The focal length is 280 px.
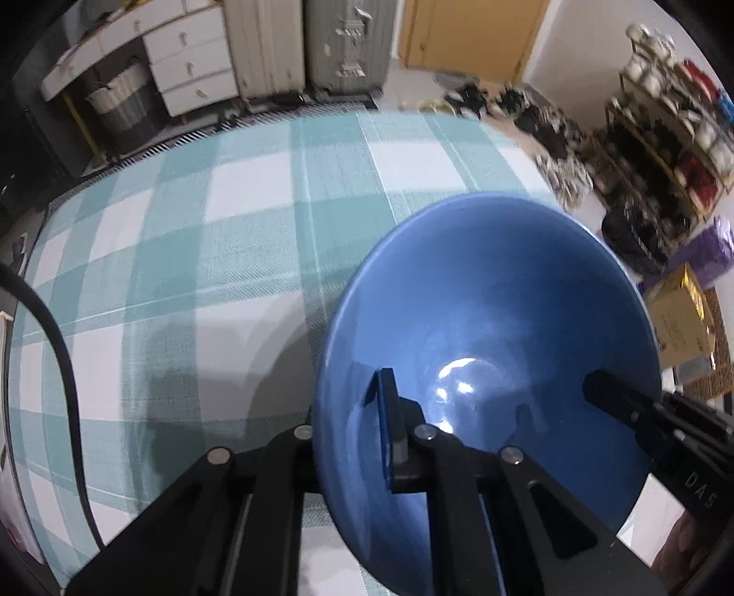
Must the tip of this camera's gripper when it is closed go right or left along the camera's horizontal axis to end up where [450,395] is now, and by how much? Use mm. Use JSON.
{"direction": "right", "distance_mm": 50}

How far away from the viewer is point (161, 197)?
208 millimetres

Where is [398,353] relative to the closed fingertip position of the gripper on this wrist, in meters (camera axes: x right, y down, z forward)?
(0.016, -0.013, -0.007)

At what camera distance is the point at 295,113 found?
3.157ft

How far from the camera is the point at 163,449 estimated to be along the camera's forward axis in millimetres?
132

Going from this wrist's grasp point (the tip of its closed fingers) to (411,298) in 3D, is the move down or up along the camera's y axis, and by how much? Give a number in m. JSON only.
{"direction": "up", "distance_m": 0.037}

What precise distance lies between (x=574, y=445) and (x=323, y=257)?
0.673 feet

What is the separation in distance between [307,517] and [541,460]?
14.3 cm

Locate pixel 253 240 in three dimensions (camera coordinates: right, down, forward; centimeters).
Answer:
(-8.2, -4.7, 19.3)

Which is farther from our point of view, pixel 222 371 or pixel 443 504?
pixel 222 371

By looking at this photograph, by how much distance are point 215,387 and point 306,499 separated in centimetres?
8.7

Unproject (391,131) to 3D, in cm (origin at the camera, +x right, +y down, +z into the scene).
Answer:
(2.8, -18.1, 25.4)

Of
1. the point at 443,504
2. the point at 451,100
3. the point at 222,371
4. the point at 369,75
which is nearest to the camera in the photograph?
the point at 443,504

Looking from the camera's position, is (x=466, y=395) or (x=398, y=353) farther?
(x=466, y=395)

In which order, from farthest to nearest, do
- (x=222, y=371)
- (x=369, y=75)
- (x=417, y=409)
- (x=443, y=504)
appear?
1. (x=369, y=75)
2. (x=222, y=371)
3. (x=417, y=409)
4. (x=443, y=504)

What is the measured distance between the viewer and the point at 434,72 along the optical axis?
1.295 meters

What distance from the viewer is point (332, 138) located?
243 millimetres

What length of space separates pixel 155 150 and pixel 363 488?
57.58 inches

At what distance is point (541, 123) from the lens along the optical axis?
102.8cm

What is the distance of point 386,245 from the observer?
9.1 centimetres

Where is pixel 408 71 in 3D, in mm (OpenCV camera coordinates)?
(270, -1414, 1260)

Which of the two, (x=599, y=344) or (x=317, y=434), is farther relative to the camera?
(x=599, y=344)

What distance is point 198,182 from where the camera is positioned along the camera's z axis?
0.215 meters

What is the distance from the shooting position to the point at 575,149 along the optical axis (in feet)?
3.327

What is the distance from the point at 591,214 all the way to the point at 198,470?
4.579 feet

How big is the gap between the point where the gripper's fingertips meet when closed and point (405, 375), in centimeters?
2.0

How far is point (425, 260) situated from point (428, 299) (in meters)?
0.023
